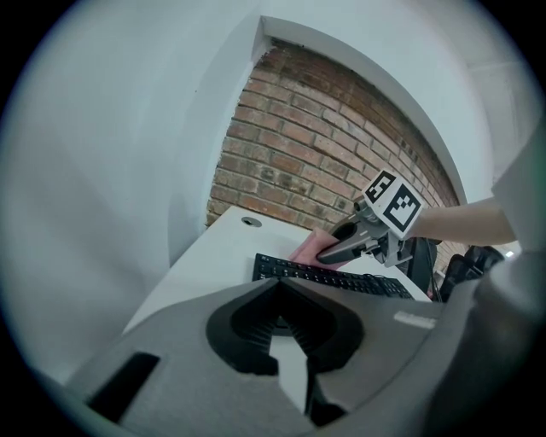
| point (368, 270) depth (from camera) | 36 cm |
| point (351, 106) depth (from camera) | 37 cm |
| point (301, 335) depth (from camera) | 7 cm |
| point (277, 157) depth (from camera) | 43 cm |
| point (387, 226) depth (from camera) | 15 cm |
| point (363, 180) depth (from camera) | 47 cm |
